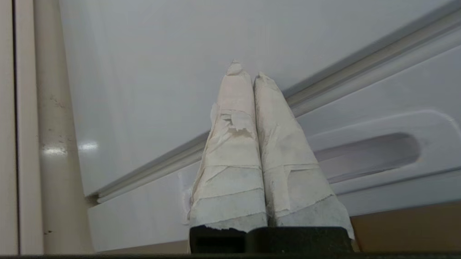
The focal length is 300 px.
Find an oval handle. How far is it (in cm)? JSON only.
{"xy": [371, 156], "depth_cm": 11.8}
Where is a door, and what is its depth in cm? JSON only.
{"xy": [436, 88], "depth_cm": 10.6}
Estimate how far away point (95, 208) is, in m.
0.258
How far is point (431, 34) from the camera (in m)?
0.110
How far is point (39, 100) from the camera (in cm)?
29.7
